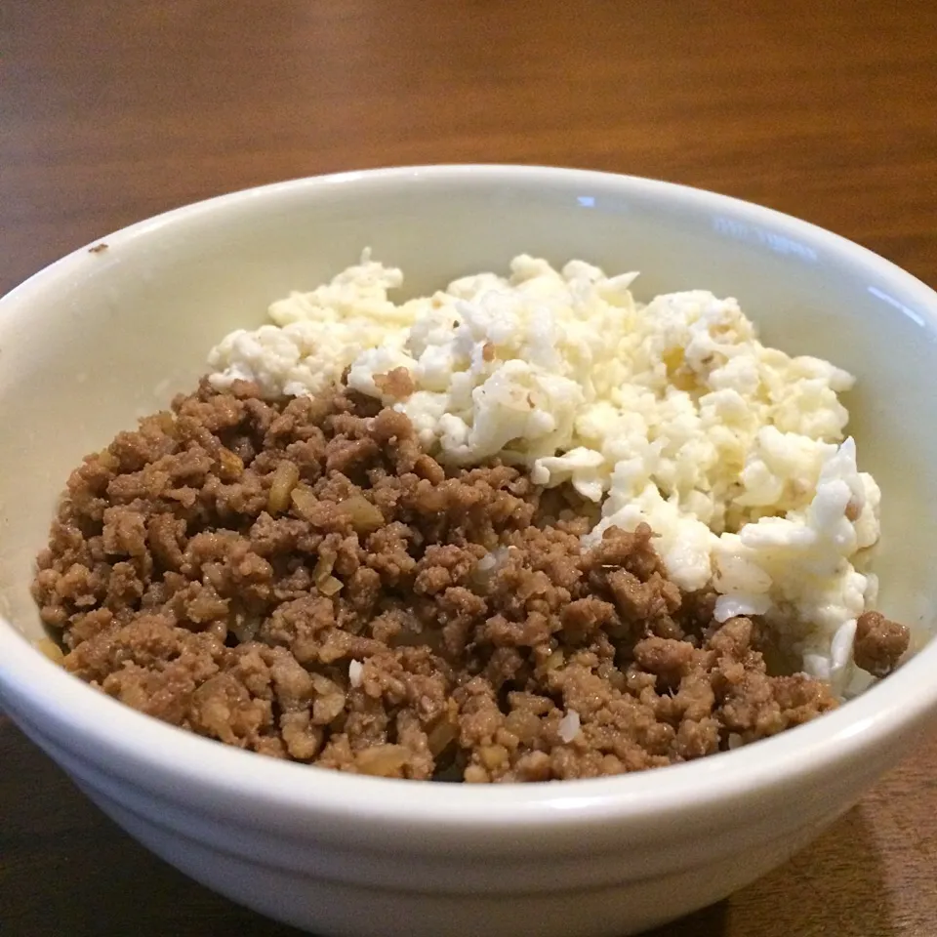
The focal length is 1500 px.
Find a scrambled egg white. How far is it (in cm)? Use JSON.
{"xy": [614, 420], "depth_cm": 21.8}
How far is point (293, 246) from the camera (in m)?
0.247
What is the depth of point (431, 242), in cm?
25.4
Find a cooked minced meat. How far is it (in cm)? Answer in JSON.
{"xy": [386, 603], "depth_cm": 20.0}
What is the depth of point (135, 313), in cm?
22.8
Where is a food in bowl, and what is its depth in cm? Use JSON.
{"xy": [479, 537], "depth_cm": 20.2}
